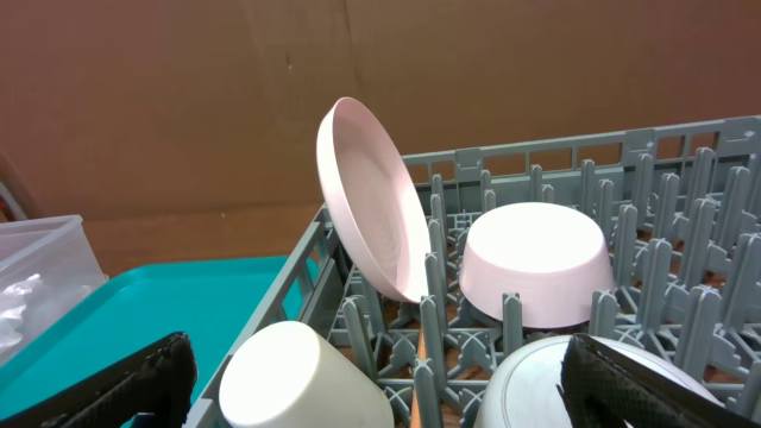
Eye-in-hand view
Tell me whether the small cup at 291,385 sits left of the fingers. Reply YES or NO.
YES
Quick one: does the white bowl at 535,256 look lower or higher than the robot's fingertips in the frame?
higher
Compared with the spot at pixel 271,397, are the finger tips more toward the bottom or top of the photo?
top
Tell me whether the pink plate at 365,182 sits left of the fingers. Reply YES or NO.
YES
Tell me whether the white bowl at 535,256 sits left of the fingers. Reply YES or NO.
NO
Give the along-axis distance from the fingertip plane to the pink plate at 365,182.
around 25.8 cm
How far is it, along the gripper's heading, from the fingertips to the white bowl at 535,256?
around 15.6 cm
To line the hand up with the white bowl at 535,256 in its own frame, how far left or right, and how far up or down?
right: 10.7 cm / down: 6.5 cm
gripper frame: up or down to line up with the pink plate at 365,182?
down
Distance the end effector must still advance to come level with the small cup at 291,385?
around 5.4 cm
